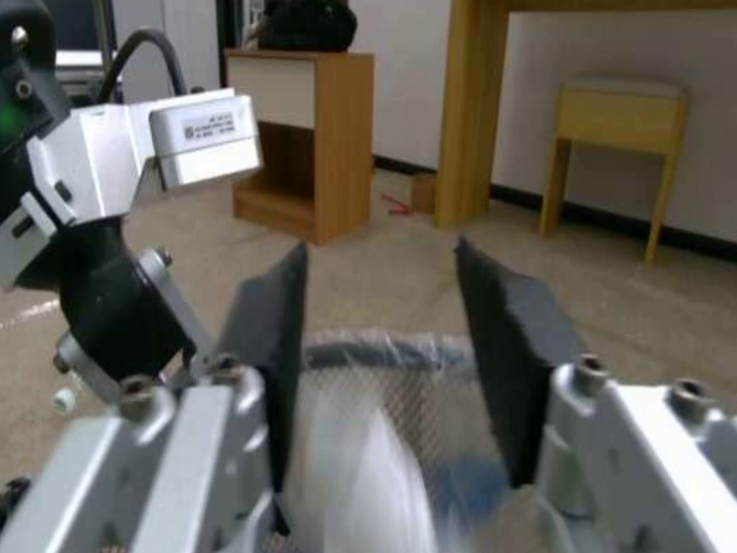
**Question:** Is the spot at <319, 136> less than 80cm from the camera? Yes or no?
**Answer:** no

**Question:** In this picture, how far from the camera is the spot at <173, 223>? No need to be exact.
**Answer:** approx. 149cm

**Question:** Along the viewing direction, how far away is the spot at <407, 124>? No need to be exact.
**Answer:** approx. 212cm

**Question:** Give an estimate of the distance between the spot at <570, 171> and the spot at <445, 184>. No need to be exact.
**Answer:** approx. 51cm

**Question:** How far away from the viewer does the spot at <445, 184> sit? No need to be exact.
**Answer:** approx. 156cm

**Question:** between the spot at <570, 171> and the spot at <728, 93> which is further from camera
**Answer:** the spot at <570, 171>

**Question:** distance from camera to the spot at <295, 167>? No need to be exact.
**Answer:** approx. 161cm

